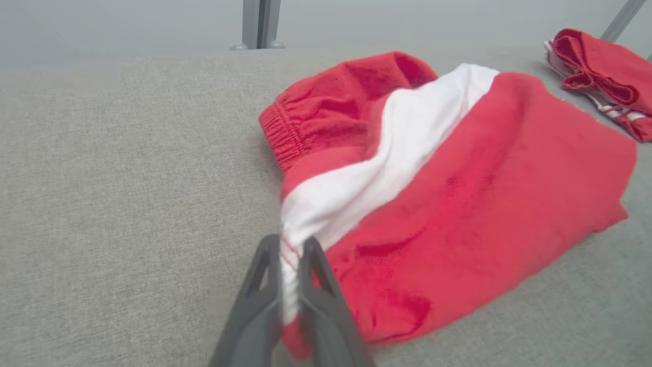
> What depth does the camera see pixel column 625, row 165 at?
approximately 17.5 centimeters
> Could you tell me how far apart the gathered waistband at pixel column 286, row 133 and pixel column 116, row 361 really are?
approximately 13.7 centimeters
> Which lies at the greater depth: the gathered waistband at pixel column 286, row 133 or pixel column 213, row 79?
pixel column 213, row 79
> Tell me which of pixel column 637, row 357 and pixel column 462, row 225 is more distant from the lens.
pixel column 637, row 357
